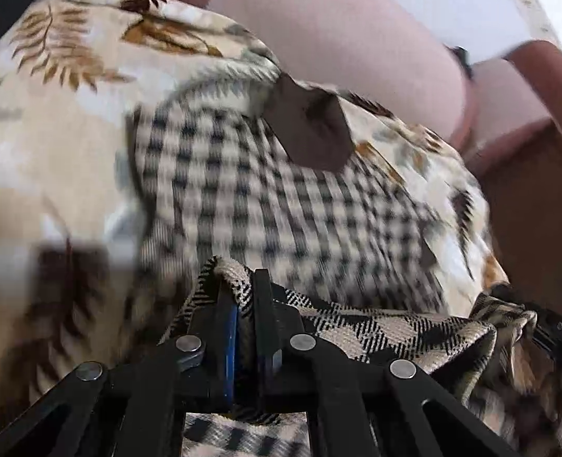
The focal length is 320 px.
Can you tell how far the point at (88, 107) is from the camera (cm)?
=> 25.6 centimetres
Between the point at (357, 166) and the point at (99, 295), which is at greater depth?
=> The point at (357, 166)
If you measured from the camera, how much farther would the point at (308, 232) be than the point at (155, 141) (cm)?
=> 4.8 centimetres
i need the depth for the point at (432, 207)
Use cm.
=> 57.7 centimetres
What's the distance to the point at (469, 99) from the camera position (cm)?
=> 70.9 centimetres
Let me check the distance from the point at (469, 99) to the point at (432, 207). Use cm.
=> 39.1 centimetres
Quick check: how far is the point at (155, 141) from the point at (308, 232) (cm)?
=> 16.5 centimetres
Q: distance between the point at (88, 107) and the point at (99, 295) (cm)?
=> 18.4 centimetres
